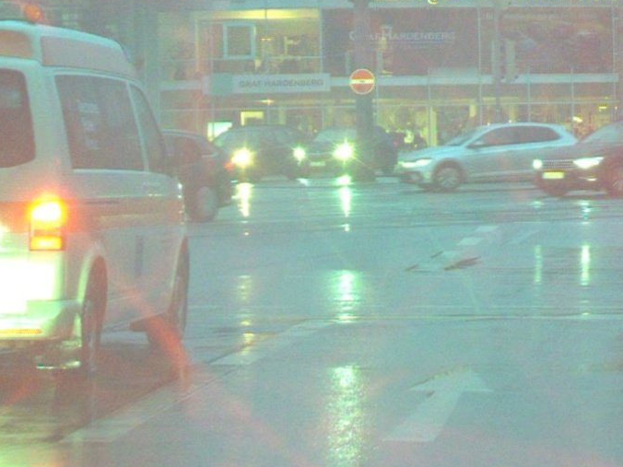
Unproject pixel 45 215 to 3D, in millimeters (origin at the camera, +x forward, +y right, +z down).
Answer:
(17777, -1488, -96)

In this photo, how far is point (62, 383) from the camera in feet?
58.5

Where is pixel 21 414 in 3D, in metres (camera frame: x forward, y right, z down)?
(17.79, -1.62, 1.01)

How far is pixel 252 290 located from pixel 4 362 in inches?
56.7

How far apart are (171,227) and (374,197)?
193 ft

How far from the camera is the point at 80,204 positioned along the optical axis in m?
17.8

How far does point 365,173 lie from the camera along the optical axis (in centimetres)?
7685

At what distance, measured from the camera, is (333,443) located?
58.5ft

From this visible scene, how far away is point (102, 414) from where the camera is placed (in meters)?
17.8

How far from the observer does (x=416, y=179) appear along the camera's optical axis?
76.7 m

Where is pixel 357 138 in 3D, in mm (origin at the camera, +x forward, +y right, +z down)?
(76690, 1107, -2293)

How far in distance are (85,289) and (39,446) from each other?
2.99 ft

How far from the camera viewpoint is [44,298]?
17762 mm

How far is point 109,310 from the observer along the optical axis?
17.8 metres

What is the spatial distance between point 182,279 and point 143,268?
4.49 feet

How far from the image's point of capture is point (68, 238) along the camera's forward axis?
1781cm
